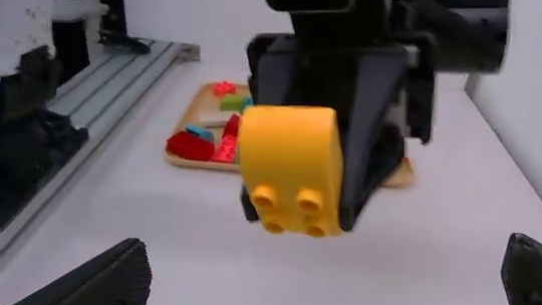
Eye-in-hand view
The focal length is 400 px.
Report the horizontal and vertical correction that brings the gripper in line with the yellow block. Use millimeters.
left 11 mm / up 5 mm

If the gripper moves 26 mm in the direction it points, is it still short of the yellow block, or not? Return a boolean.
true

